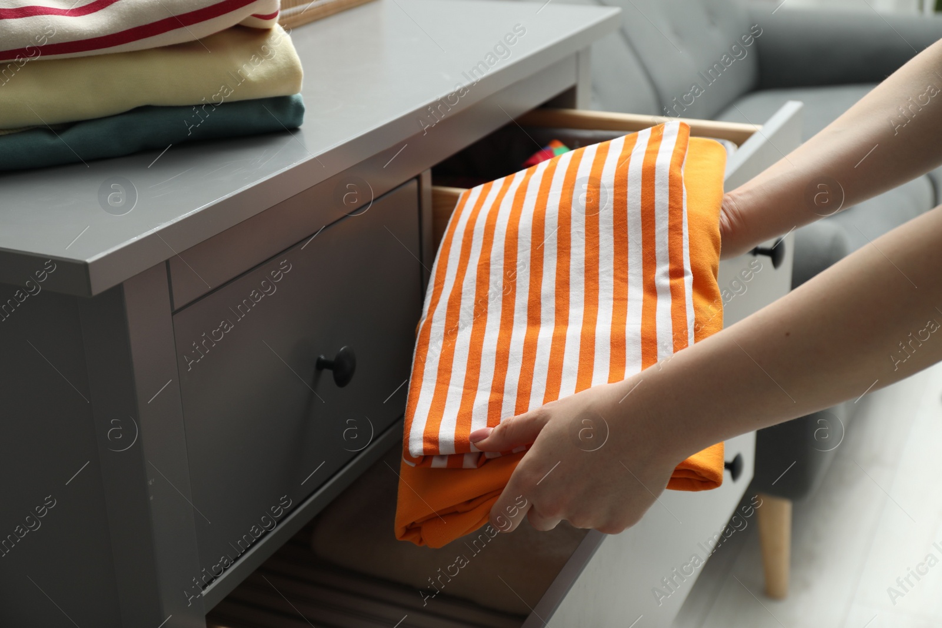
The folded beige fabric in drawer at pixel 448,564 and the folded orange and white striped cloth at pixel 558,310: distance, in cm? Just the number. 30.3
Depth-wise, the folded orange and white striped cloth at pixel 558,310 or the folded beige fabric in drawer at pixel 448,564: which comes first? folded orange and white striped cloth
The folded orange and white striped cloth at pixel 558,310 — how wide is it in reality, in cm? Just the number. 27.0
